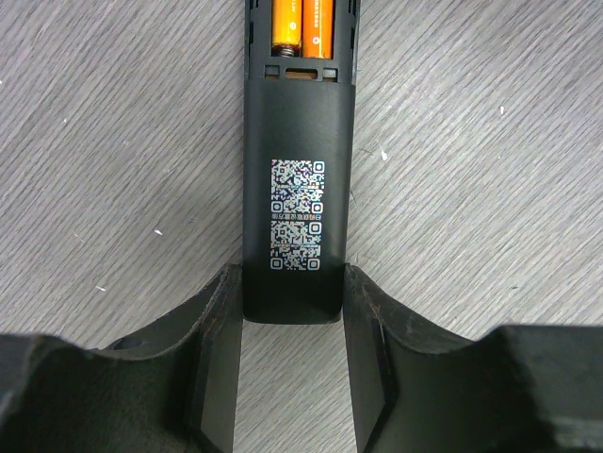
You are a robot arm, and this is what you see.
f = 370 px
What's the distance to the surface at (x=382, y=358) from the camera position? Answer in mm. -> 67 millimetres.
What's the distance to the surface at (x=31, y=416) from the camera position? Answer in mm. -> 31 millimetres.
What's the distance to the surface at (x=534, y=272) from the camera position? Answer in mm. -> 158 millimetres.
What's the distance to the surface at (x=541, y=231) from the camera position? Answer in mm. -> 154 millimetres.
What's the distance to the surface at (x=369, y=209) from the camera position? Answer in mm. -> 150 millimetres.
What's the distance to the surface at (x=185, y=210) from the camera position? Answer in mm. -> 147 millimetres.
